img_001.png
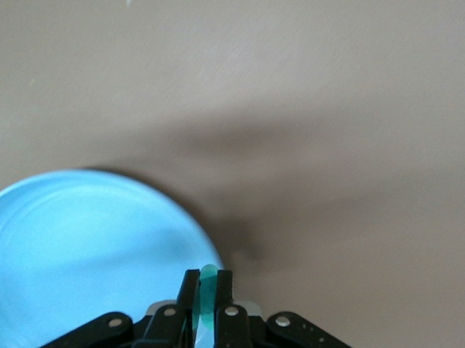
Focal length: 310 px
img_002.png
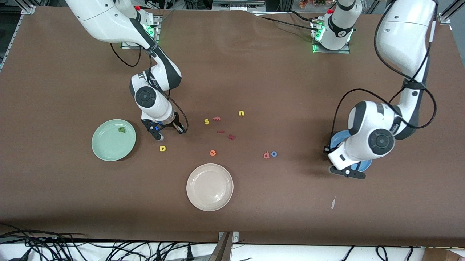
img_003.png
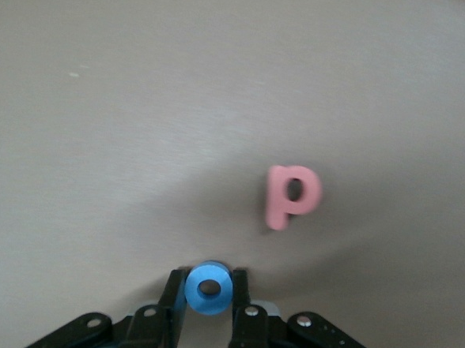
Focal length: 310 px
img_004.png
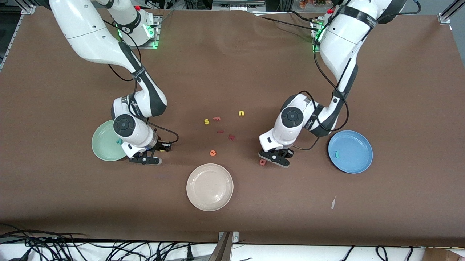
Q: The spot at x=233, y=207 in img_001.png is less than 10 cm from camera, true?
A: No
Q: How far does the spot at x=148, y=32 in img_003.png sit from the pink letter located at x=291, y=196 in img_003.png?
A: Roughly 11.8 cm
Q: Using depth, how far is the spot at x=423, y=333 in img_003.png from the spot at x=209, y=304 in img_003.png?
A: Roughly 11.3 cm
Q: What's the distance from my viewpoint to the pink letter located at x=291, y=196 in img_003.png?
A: Roughly 16.4 cm
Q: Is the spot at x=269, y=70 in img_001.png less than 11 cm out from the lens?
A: No
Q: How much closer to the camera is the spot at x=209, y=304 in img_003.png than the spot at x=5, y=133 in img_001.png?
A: 6.4 cm
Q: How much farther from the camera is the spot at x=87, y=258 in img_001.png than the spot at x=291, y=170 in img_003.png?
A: 7.4 cm
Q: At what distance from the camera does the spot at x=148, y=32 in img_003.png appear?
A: Roughly 16.6 cm
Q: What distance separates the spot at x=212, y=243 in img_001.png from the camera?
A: Roughly 23.9 cm
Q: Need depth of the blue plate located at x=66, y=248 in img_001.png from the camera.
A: Roughly 23.0 cm
